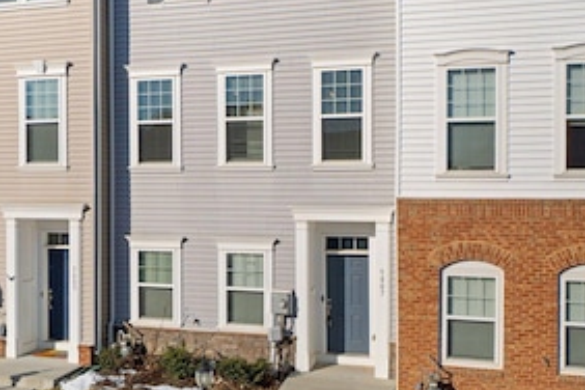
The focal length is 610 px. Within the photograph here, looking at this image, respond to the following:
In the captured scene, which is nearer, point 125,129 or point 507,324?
point 507,324

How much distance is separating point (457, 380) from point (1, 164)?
10091 millimetres

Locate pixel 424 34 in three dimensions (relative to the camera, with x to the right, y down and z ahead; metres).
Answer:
(2.21, -2.70, 10.26)

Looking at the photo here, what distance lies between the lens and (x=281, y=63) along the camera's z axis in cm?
1183

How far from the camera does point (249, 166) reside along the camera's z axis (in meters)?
12.0

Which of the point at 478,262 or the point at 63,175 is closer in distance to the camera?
the point at 478,262

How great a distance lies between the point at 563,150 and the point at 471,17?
103 inches

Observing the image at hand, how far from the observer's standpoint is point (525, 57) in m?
9.86

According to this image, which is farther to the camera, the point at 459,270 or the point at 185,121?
the point at 185,121

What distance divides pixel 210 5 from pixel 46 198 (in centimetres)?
519

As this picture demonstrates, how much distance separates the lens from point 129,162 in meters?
12.7

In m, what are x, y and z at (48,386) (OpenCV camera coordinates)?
(-4.49, 3.53, 11.32)

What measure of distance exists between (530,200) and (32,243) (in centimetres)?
1003

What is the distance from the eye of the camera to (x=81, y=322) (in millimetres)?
12418

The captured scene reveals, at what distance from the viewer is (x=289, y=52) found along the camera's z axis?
1178 cm

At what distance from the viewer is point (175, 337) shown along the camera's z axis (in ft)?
40.7

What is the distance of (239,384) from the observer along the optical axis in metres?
11.3

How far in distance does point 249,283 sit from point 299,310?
1.20 meters

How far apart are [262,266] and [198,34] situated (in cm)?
481

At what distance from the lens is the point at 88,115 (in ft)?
40.6

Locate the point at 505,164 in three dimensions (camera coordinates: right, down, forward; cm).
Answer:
(347, -49, 996)
